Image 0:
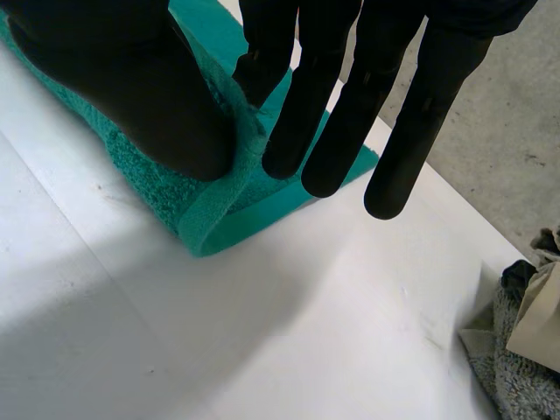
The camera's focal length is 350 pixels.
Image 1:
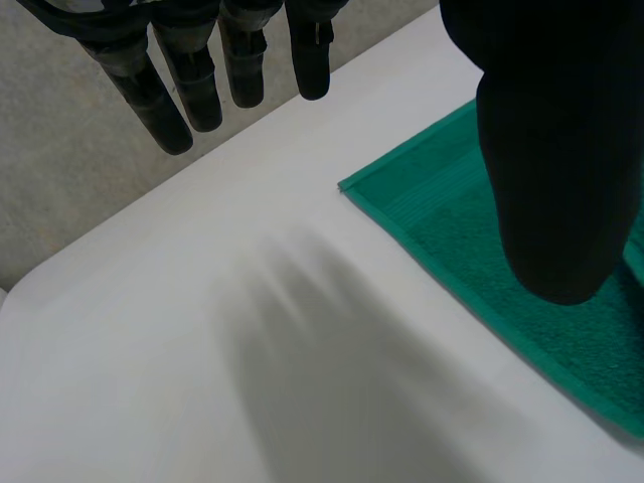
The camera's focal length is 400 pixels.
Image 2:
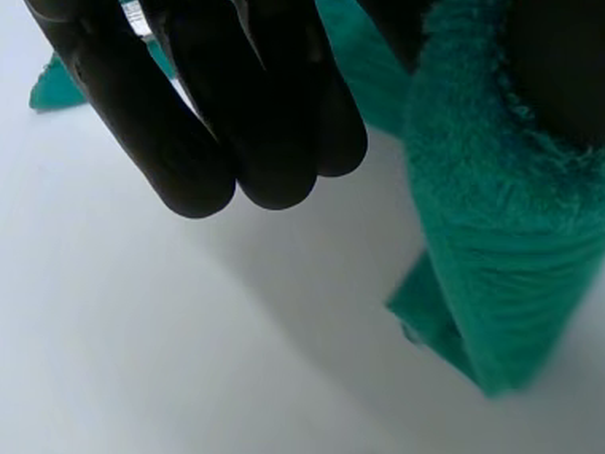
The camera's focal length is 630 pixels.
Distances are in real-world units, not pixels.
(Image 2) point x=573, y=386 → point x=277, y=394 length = 0.081 m
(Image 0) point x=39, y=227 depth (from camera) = 0.139 m
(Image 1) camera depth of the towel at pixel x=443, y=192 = 0.281 m
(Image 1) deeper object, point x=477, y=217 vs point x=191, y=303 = point x=191, y=303
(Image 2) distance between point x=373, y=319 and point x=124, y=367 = 0.092 m
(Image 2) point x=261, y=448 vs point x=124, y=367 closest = point x=261, y=448
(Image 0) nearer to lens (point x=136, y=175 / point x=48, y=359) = point x=48, y=359
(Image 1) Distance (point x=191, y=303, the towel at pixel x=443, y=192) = 0.208 m
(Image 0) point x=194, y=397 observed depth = 0.131 m
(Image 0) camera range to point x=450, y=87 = 0.111 m
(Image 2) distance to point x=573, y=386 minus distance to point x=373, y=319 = -0.031 m
